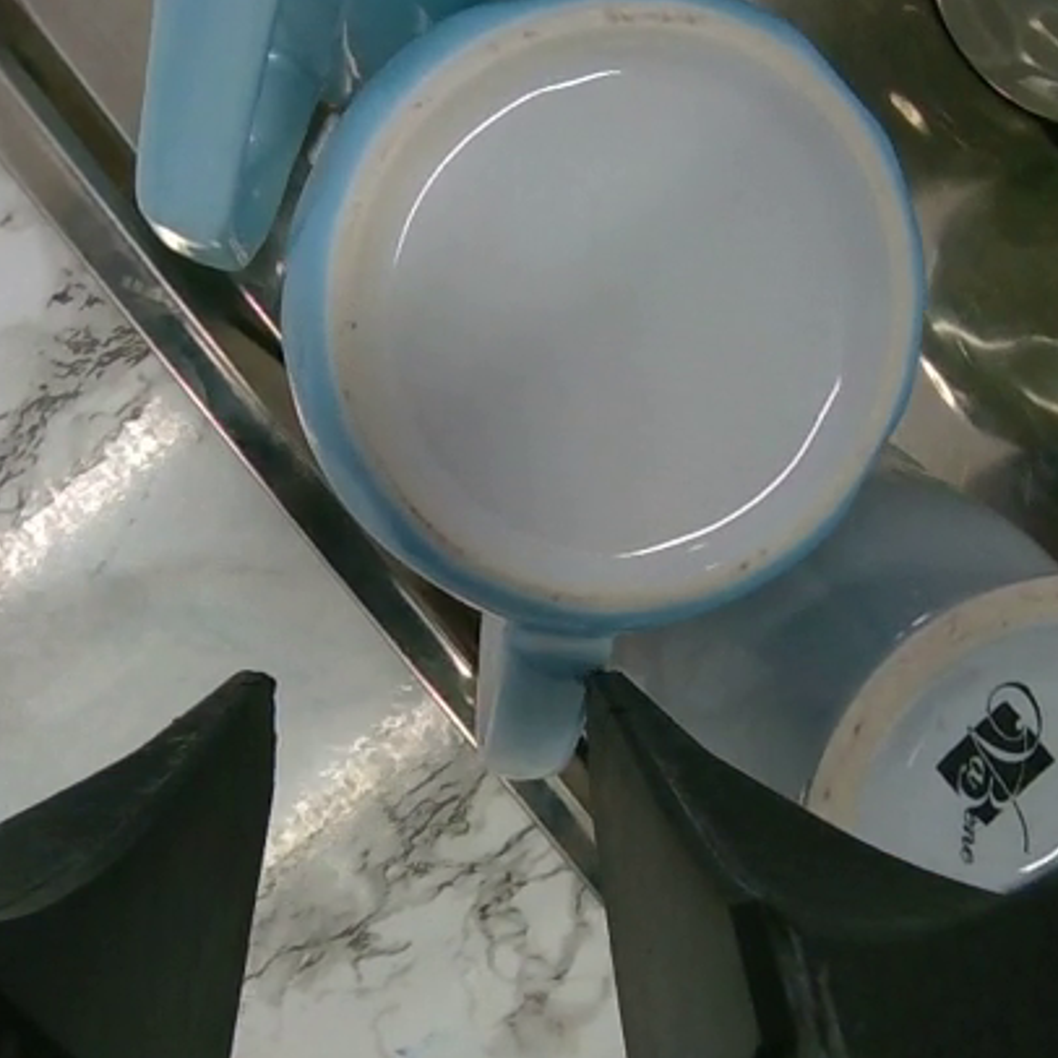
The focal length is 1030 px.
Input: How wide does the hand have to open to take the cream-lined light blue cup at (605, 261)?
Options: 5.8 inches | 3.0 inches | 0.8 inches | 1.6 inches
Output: 3.0 inches
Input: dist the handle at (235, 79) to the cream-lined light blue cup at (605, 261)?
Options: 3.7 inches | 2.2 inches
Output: 2.2 inches
